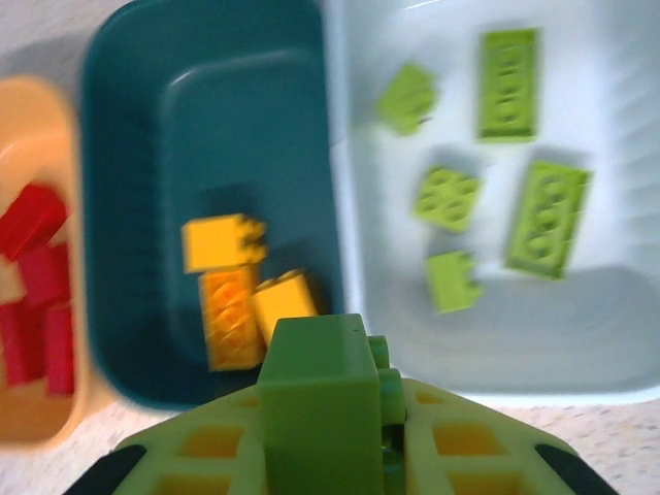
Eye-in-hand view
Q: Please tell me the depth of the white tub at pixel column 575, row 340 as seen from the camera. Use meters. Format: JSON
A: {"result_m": 0.230}
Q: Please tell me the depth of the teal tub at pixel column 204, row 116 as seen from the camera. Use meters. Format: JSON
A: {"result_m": 0.296}
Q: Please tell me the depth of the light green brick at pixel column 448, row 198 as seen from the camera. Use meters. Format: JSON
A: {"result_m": 0.232}
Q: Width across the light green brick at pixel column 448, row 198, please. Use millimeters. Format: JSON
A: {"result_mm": 31}
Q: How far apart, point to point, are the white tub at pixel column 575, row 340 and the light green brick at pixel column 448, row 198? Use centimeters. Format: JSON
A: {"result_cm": 11.0}
